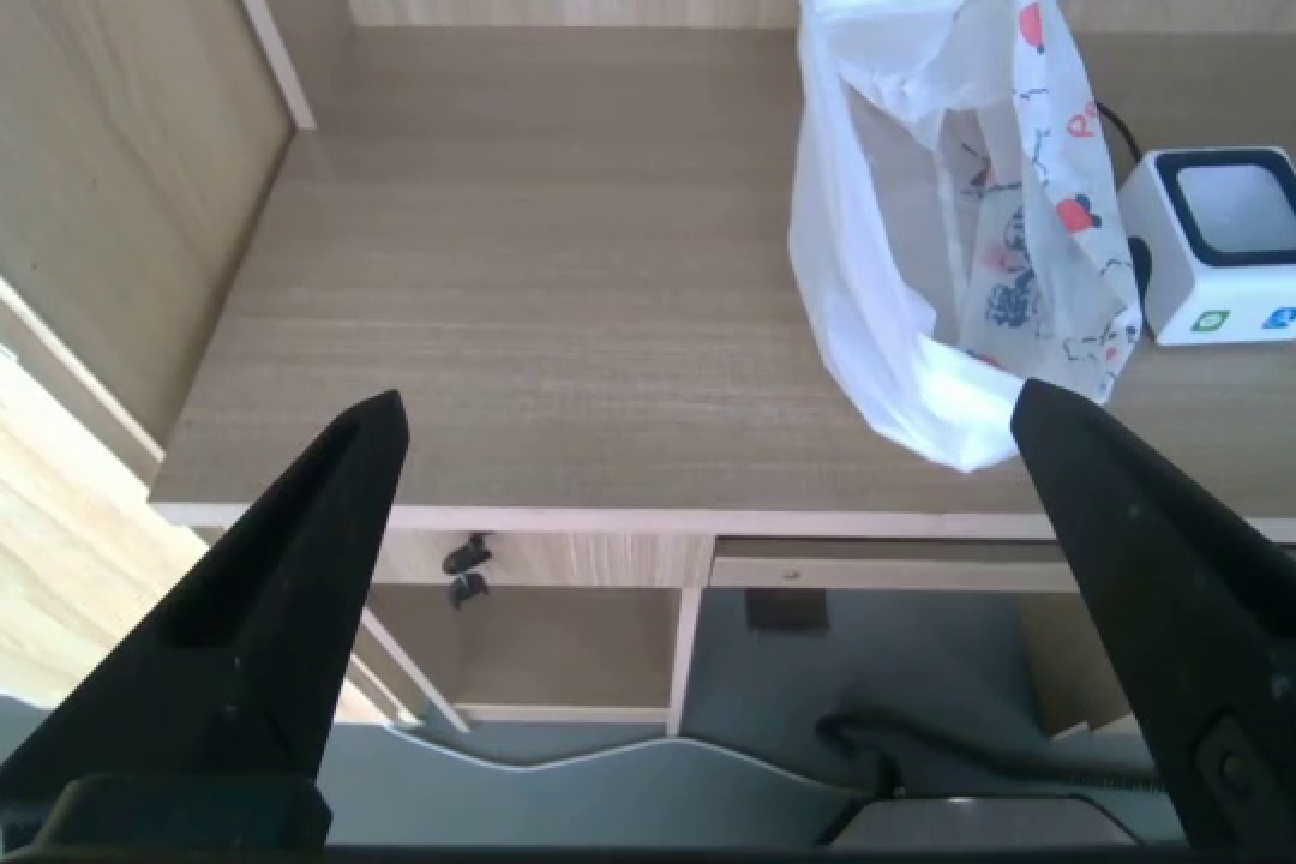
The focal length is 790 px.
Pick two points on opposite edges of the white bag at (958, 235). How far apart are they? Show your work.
Actual size: about 18.6 cm
Opposite edges: (790, 235), (1124, 235)
Size in pixels = 1124 - 790 = 334 px
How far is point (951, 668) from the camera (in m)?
1.080
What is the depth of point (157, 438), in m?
0.452
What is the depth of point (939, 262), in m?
0.517
